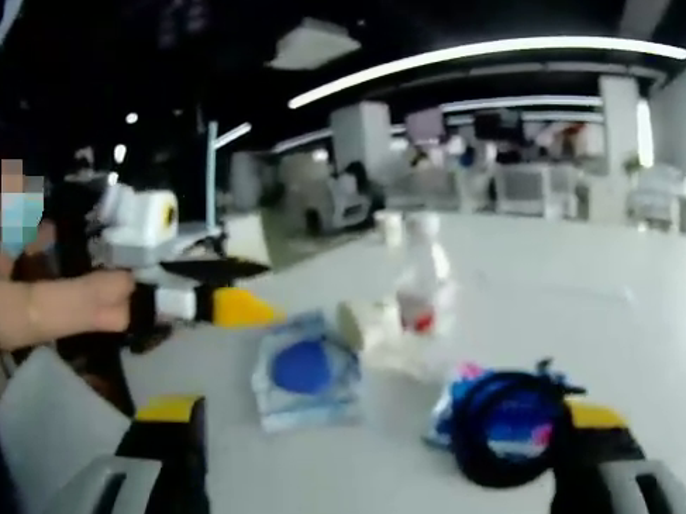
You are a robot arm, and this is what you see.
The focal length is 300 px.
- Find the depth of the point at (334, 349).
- ~375 millimetres
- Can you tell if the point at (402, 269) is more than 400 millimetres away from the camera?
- yes
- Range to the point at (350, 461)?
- ~214 millimetres
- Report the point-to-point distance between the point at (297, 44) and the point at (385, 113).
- ~3109 millimetres
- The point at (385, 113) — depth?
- ~5360 millimetres
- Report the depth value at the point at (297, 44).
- ~2596 millimetres
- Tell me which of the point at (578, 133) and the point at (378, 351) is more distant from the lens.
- the point at (578, 133)
